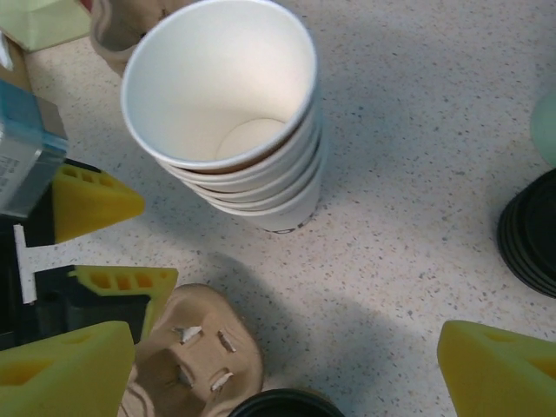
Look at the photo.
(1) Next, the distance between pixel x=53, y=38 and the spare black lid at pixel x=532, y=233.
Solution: Looks like 53.9 centimetres.
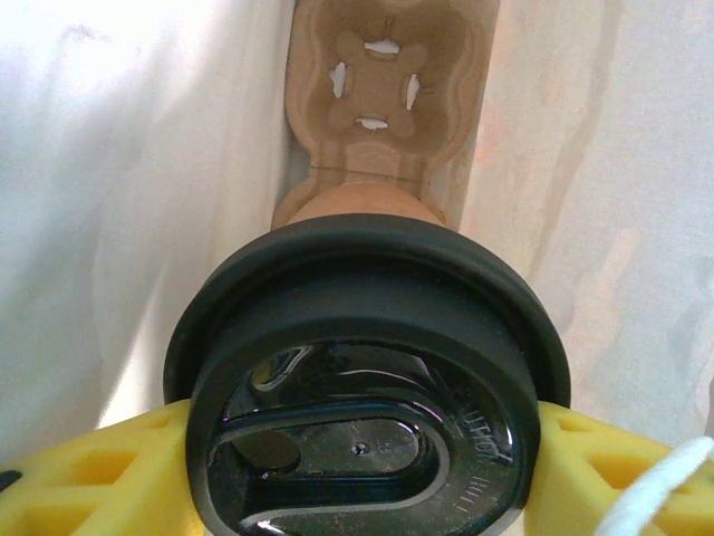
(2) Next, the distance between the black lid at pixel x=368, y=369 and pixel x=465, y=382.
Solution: Looks like 1.7 centimetres.
